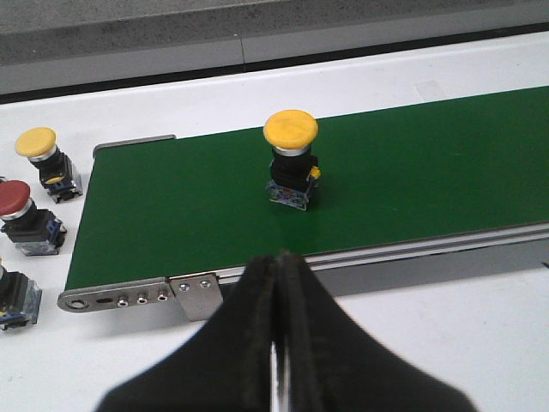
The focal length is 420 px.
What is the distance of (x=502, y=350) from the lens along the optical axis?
0.320 metres

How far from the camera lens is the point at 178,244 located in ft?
1.061

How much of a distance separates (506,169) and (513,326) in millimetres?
124

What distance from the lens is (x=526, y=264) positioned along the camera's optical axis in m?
0.365

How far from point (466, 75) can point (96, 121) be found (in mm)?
473

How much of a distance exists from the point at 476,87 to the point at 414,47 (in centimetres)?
11.2

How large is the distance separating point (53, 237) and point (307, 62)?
1.262ft

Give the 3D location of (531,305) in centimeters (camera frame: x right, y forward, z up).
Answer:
(20.6, 34.1, -9.5)

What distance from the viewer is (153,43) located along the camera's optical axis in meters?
0.534

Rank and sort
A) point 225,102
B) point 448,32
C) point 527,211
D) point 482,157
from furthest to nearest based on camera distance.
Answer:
1. point 448,32
2. point 225,102
3. point 482,157
4. point 527,211

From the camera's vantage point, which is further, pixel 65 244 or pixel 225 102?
pixel 225 102

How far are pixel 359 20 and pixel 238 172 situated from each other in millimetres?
303

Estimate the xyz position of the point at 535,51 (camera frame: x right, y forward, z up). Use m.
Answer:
(0.347, 0.565, 0.181)

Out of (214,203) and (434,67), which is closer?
(214,203)

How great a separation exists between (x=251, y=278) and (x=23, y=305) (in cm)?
33.1

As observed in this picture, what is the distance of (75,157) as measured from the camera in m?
0.494

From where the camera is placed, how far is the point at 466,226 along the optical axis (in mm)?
313

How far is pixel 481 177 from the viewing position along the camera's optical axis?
0.342 metres

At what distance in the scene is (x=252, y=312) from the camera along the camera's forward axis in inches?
3.19

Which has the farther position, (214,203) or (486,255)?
(486,255)

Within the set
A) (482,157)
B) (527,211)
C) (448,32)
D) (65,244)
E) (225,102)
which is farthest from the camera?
(448,32)

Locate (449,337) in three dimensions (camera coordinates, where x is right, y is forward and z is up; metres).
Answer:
(0.136, 0.330, -0.117)

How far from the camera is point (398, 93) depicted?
529 mm
